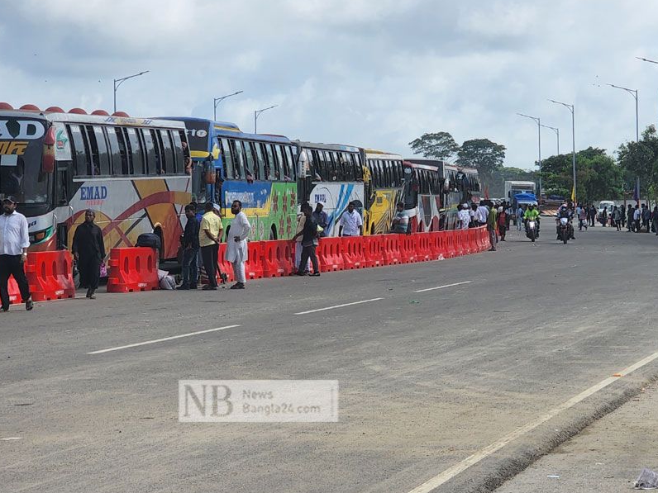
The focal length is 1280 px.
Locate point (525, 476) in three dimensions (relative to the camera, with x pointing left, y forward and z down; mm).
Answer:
(-1197, 7823, 1401)

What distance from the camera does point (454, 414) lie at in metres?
9.88

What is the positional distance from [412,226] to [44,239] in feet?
114

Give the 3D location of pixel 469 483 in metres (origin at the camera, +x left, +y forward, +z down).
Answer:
(-0.81, 7.41, 1.37)

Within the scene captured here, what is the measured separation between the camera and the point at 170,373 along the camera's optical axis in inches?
479

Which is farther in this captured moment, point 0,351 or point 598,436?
point 0,351

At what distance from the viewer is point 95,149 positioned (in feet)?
94.0

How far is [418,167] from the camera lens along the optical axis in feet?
201

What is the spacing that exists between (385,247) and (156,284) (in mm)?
12420

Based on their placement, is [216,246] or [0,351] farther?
[216,246]

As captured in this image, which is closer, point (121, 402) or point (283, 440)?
point (283, 440)

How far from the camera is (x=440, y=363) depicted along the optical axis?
12951 mm

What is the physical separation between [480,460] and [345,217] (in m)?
29.6

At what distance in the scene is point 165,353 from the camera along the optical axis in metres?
13.9

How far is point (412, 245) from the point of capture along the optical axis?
39.3 m

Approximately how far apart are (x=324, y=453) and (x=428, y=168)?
2209 inches

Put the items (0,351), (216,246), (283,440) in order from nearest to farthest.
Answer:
(283,440)
(0,351)
(216,246)

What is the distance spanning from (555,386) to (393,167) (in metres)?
45.5

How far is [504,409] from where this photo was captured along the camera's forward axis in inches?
402

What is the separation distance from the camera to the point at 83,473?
7.57m

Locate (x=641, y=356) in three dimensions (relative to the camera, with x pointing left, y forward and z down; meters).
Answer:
(-3.33, 13.70, 1.17)

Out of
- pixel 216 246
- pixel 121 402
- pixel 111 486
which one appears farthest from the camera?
pixel 216 246

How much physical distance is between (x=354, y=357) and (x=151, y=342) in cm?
289
